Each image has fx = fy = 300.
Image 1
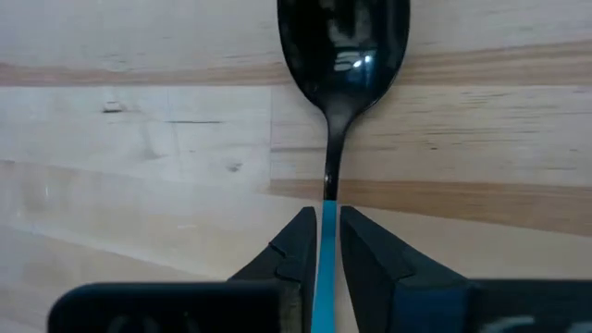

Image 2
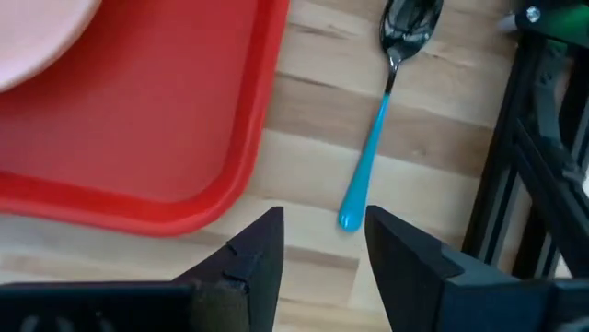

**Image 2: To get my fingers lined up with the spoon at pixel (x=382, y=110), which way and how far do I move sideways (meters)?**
0.056 m to the right

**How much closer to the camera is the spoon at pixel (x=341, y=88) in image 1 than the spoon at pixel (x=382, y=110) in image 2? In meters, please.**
0.141 m

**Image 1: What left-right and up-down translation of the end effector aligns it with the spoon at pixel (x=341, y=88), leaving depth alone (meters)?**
0.003 m to the right / 0.045 m up

